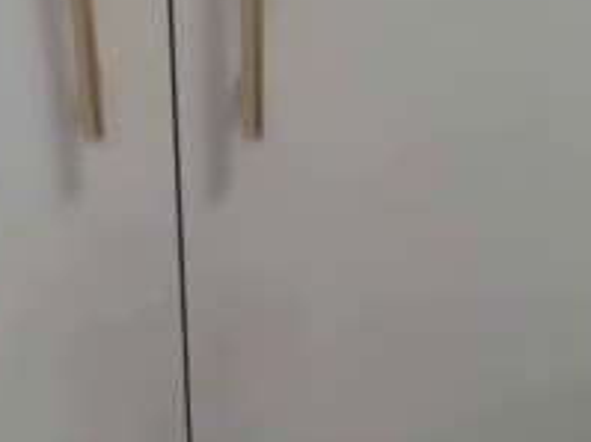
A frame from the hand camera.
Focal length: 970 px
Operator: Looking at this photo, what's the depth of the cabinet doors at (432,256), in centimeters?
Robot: roughly 58.4 cm
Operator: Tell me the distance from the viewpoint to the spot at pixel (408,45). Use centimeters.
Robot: roughly 52.6 cm
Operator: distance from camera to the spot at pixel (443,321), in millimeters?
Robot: roughly 606 mm
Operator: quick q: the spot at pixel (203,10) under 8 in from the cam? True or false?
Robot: false
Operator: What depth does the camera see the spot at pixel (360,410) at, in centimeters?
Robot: roughly 63.3 cm
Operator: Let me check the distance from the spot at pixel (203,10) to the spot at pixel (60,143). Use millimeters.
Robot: roughly 107 mm
